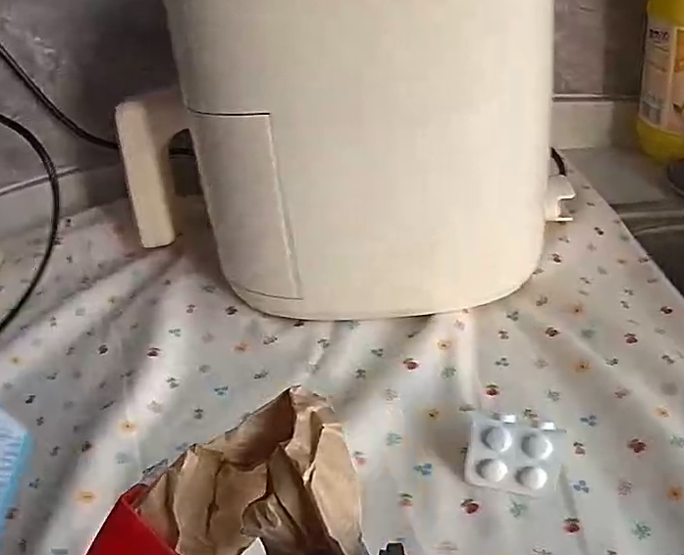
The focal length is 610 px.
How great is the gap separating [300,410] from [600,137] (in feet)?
1.722

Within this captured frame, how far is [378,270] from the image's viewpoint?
32.5 centimetres

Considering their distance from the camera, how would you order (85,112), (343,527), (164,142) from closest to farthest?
(343,527) → (164,142) → (85,112)

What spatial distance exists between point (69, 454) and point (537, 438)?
9.39 inches

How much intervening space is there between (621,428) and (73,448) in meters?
0.286

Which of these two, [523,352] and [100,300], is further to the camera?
[100,300]

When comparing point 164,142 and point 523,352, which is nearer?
point 523,352

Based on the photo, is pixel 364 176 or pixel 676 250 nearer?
pixel 364 176

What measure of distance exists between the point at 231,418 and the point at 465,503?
12.9cm

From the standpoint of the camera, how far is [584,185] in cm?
45.2

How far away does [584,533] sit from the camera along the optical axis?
22.4cm

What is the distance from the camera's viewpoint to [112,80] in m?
0.483

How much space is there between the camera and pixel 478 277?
33.6 cm

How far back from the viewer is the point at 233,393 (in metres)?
0.318

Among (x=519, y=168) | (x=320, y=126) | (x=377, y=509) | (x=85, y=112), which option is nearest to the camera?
(x=377, y=509)

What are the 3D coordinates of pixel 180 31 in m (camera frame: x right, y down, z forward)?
(-0.080, -0.127, 0.281)

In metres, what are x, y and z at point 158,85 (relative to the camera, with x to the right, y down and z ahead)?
(-0.156, -0.172, 0.492)

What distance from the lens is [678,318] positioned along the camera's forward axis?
33.1 cm

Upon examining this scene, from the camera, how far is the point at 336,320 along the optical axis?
1.141ft

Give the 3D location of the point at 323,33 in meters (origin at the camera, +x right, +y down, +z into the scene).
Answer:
(-0.008, -0.110, 0.255)

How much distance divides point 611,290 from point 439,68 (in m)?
0.187

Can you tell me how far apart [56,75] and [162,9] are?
0.107 m

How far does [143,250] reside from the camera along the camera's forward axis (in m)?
0.454
